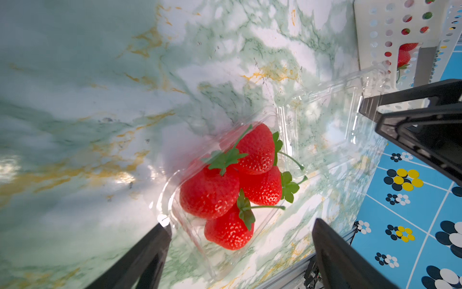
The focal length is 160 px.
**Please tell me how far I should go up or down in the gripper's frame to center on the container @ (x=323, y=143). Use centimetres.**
Move 4.1 centimetres down.

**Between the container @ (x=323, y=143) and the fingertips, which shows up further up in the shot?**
The container @ (x=323, y=143) is further up in the shot.

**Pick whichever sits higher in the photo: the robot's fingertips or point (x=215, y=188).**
In the photo, point (x=215, y=188) appears higher than the robot's fingertips.

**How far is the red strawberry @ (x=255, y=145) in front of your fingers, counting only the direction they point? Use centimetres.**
About 4.5 centimetres, forward only.

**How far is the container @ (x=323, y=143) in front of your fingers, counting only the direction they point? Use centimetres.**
About 16.6 centimetres, forward only.

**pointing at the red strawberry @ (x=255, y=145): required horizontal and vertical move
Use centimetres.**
It needs 1.3 centimetres right and 2.7 centimetres up.

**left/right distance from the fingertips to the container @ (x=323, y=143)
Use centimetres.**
It's 13.6 centimetres right.

